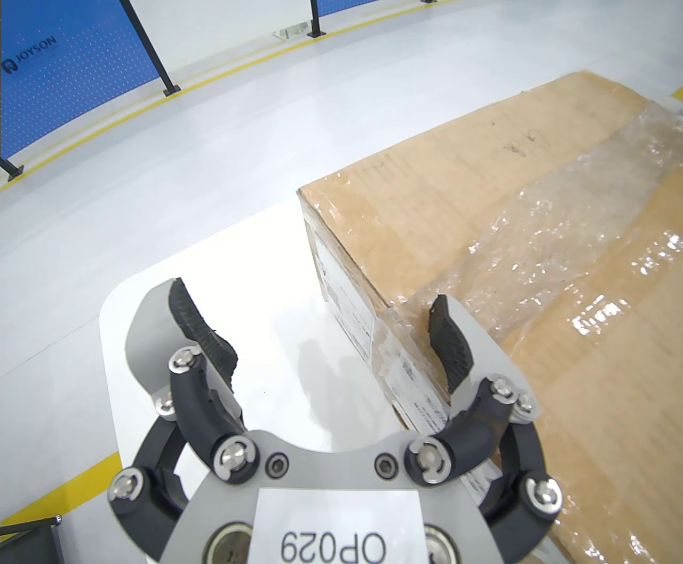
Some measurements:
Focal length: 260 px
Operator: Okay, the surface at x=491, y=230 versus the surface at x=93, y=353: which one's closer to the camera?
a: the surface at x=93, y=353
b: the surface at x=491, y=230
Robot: b
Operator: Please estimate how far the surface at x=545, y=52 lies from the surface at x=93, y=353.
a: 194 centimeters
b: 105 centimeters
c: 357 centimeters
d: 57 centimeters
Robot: c
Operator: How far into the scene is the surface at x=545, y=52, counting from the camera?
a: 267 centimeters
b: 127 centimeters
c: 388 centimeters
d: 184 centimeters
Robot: d
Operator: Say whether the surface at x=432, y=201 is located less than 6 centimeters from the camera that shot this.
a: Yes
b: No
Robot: b
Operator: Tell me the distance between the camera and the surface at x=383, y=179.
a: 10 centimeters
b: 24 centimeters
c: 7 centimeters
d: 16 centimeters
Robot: d
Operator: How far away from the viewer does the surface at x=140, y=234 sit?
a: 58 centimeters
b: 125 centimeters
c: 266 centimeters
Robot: b
